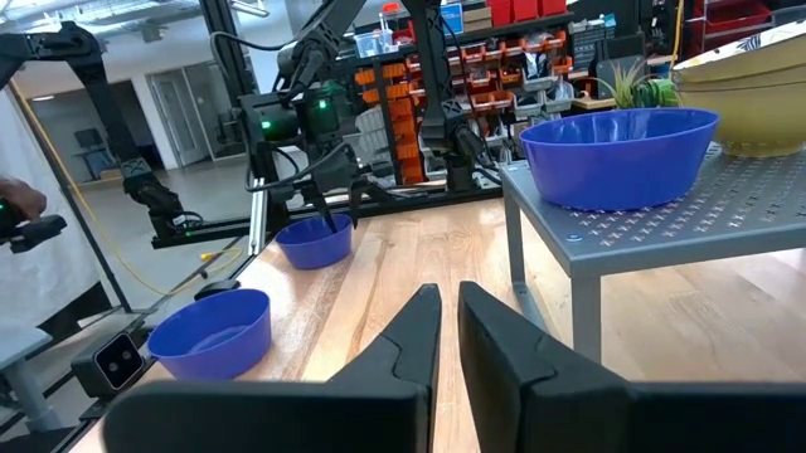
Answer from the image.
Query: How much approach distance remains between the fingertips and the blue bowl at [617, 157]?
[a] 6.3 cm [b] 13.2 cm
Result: b
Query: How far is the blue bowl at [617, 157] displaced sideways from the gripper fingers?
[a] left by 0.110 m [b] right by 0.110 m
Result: b
